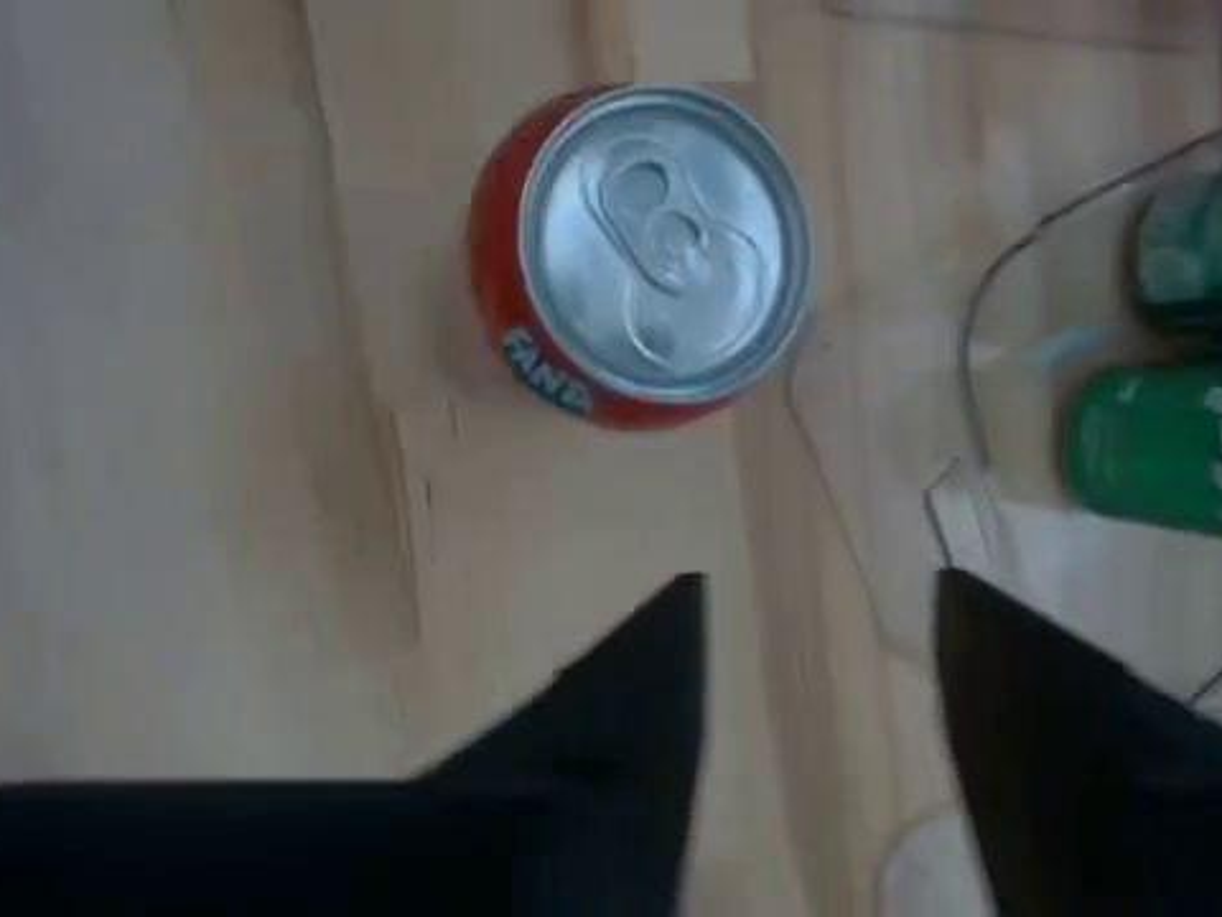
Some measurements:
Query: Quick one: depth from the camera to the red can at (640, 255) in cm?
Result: The camera is 14.0 centimetres from the red can at (640, 255).
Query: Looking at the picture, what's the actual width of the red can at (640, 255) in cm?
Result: About 6.1 centimetres.
